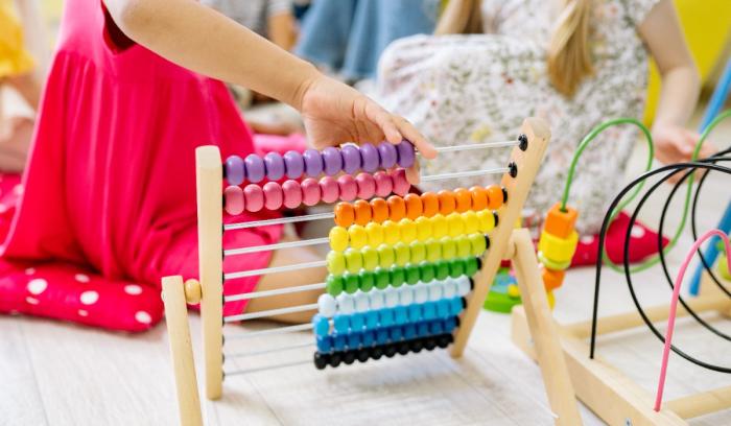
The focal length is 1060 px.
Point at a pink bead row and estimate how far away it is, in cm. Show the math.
Position in the image: (313, 190)
Endpoints: (223, 200), (407, 182)
Apparent size = sqrt((407 - 223)**2 + (200 - 182)**2) = 185 px
Physical size ~ 16.1 cm
Depth = focal length * physical size / apparent size = 1060 * 16.1 / 185 = 92.2 cm
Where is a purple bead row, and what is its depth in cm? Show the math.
Position in the image: (317, 163)
Endpoints: (226, 171), (414, 152)
Apparent size = sqrt((414 - 226)**2 + (171 - 152)**2) = 189 px
Physical size ~ 16.0 cm
Depth = focal length * physical size / apparent size = 1060 * 16.0 / 189 = 89.7 cm
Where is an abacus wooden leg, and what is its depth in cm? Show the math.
Position in the image: (210, 263)
Endpoints: (208, 146), (214, 397)
Apparent size = sqrt((214 - 208)**2 + (397 - 146)**2) = 251 px
Physical size ~ 21.3 cm
Depth = focal length * physical size / apparent size = 1060 * 21.3 / 251 = 90.0 cm
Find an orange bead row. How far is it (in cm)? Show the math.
Position in the image: (419, 206)
Endpoints: (335, 216), (504, 195)
Apparent size = sqrt((504 - 335)**2 + (216 - 195)**2) = 170 px
Physical size ~ 15.7 cm
Depth = focal length * physical size / apparent size = 1060 * 15.7 / 170 = 97.9 cm
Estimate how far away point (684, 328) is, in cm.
121.4
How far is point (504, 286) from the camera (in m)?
1.27
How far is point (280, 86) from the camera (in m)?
0.95
